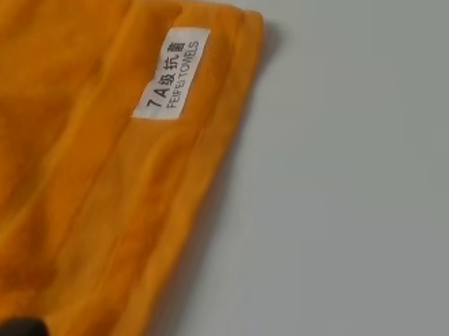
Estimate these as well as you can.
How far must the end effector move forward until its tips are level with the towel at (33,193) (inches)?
Roughly 11.7 in.
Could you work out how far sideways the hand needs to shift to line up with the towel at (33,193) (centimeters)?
Left: 16.0 cm.
